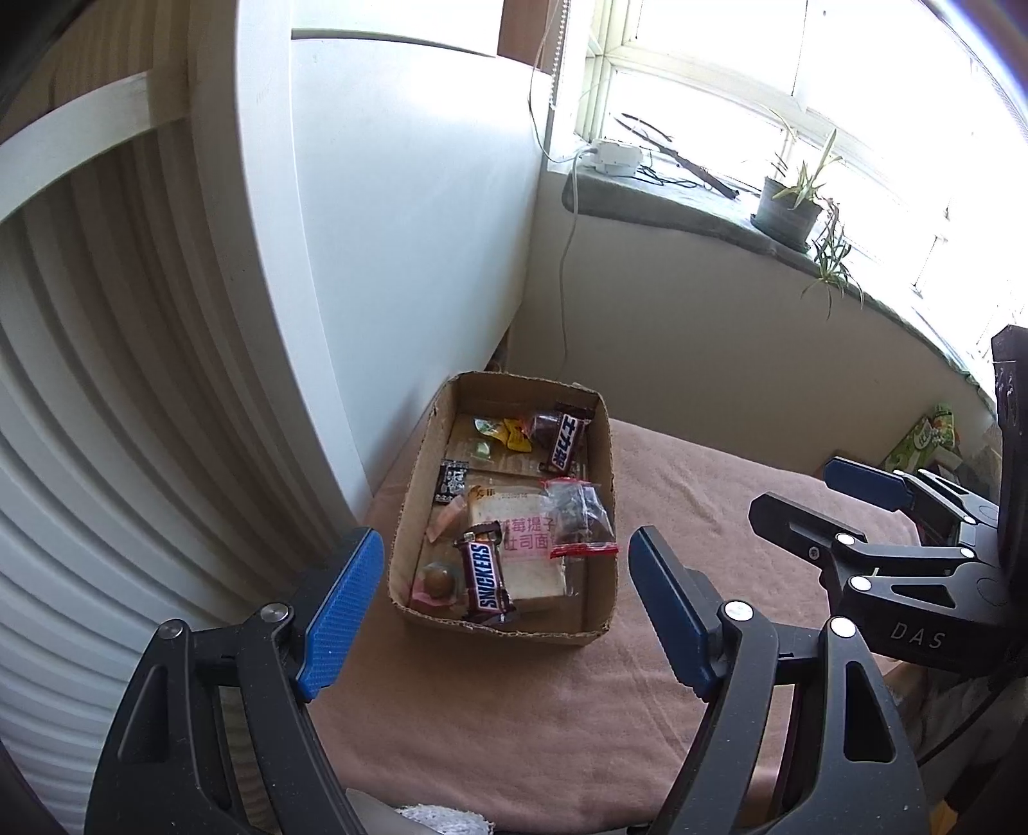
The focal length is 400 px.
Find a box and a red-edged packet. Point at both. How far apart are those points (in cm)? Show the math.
Box: at (469, 395), depth ≈ 44.8 cm
Red-edged packet: at (583, 532), depth ≈ 30.3 cm
Offset in the image plane ≈ 15.8 cm
Depth offset = 44.8 - 30.3 = 14.5 cm
Total distance = √(offset in the image plane² + depth offset²) = √(15.8² + 14.5²) = 21.4 cm
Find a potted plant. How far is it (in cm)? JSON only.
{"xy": [787, 212], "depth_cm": 54.9}
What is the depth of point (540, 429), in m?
0.412
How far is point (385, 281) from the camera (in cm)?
29.3
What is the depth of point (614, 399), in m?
0.964
